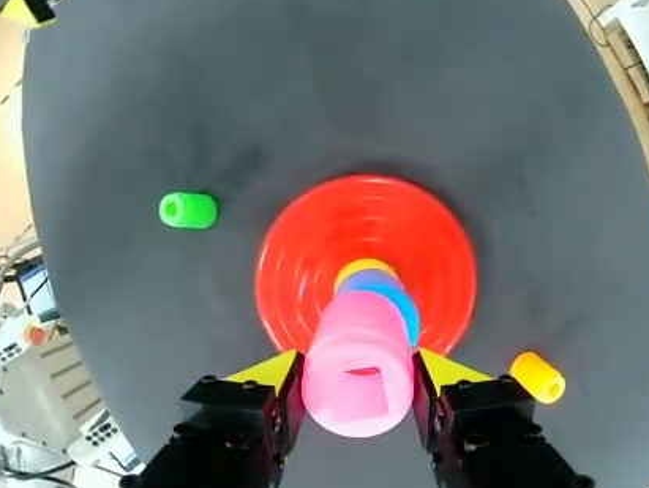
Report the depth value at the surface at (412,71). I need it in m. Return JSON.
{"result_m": 0.250}
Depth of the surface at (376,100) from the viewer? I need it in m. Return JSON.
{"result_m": 0.255}
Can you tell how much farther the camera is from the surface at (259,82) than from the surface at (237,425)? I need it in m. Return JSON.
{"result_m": 0.195}
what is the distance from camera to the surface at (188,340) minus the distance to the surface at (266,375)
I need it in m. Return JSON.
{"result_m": 0.191}
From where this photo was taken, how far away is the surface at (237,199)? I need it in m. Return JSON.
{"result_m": 0.269}
